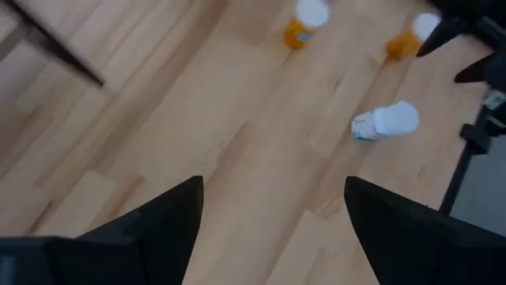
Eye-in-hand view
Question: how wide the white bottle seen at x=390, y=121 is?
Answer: That'd be about 1.5 inches.

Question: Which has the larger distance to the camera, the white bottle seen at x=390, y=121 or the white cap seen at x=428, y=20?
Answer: That would be the white cap.

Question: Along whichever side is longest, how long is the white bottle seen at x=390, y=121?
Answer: Looks like 3.5 inches.

